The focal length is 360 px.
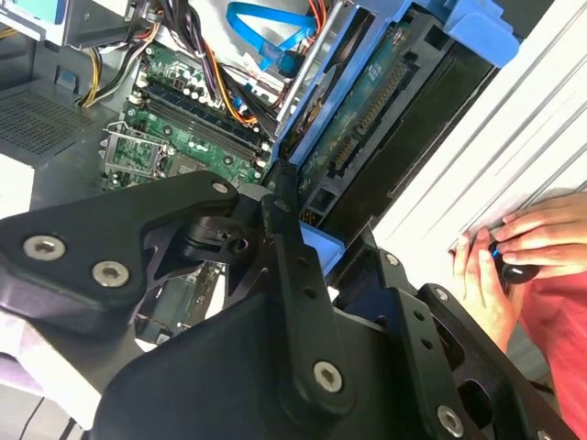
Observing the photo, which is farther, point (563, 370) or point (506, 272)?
point (563, 370)

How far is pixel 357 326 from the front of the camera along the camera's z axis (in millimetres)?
91

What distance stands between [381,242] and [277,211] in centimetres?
40.9

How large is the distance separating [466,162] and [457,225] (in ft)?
0.30

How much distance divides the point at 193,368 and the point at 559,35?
0.46m

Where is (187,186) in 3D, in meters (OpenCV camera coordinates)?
(-0.030, -0.009, 0.105)

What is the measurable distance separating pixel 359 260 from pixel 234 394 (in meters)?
0.08

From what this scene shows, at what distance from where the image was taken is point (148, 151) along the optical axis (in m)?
0.43

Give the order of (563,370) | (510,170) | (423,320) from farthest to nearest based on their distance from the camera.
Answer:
(563,370)
(510,170)
(423,320)

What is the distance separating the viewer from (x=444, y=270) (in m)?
0.53

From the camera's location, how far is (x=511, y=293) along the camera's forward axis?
476mm

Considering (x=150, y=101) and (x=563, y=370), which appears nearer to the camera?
(x=150, y=101)

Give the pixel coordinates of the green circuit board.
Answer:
(367, 119)

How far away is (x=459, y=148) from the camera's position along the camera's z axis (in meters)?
0.43

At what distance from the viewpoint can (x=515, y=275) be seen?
17.80 inches

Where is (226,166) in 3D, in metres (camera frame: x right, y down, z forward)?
(-0.080, -0.061, 0.438)

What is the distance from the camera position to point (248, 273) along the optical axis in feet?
0.36

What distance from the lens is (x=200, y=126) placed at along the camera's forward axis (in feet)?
1.33
